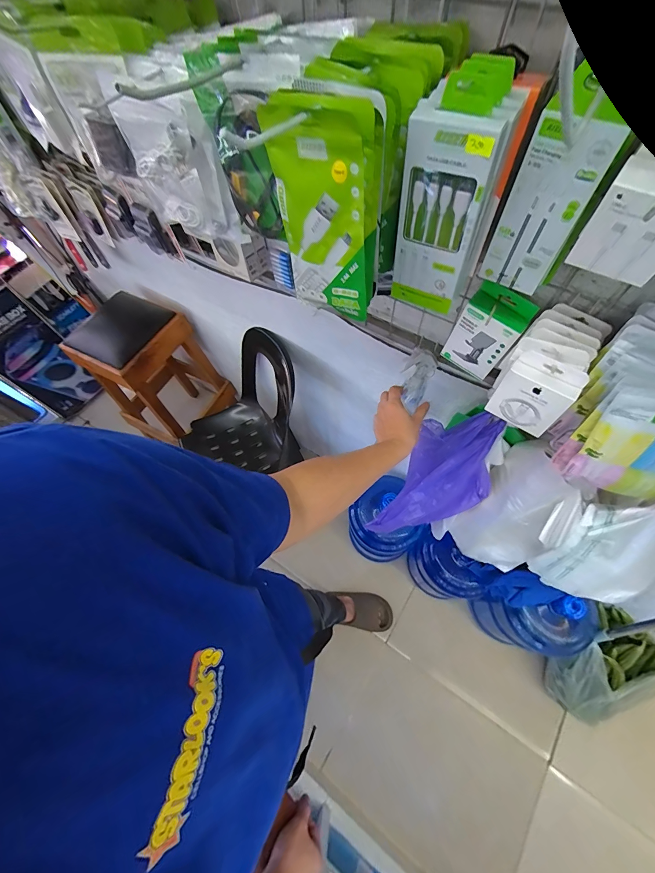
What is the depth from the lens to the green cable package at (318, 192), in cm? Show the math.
Edges: (315, 92), (330, 307)
Physical size across the line of sight ~ 21.0 cm
Size in the image = sqrt((330 - 315)**2 + (307 - 92)**2) = 216 px
Focal length ~ 340 px
Distance from the camera = focal length * physical size / size in the image = 340 * 21.0 / 216 = 33.1 cm
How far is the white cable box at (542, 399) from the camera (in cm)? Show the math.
Edges: (555, 360), (514, 427)
Physical size across the line of sight ~ 9.7 cm
Size in the image = sqrt((555 - 514)**2 + (427 - 360)**2) = 79 px
Distance from the camera = focal length * physical size / size in the image = 340 * 9.7 / 79 = 41.7 cm
